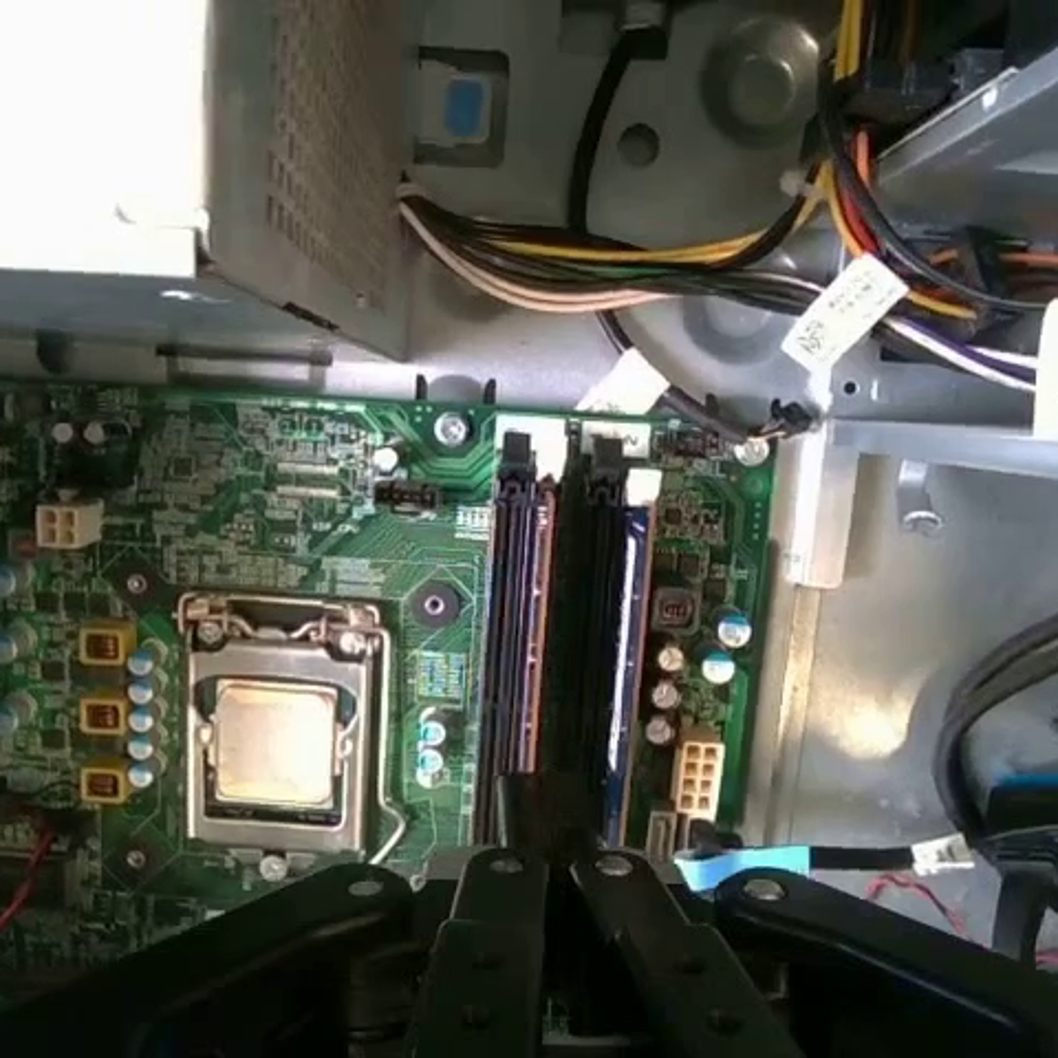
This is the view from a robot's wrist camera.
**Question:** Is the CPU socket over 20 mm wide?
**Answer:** Yep.

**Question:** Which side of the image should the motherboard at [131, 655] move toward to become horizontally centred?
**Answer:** Right.

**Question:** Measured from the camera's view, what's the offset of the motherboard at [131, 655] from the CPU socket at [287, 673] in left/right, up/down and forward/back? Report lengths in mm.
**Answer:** Left by 38 mm; up by 4 mm; back by 2 mm.

